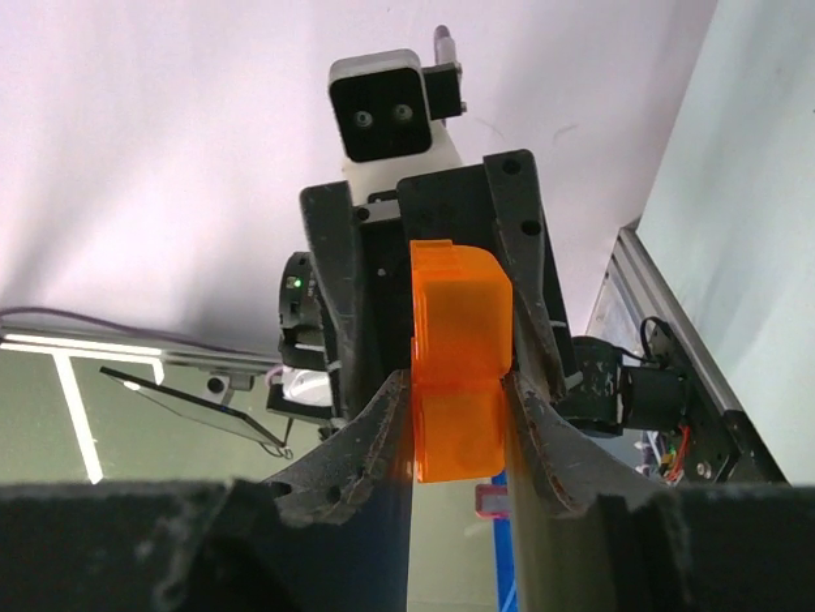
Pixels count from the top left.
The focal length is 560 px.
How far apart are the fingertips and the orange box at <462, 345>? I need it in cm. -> 2.6 cm
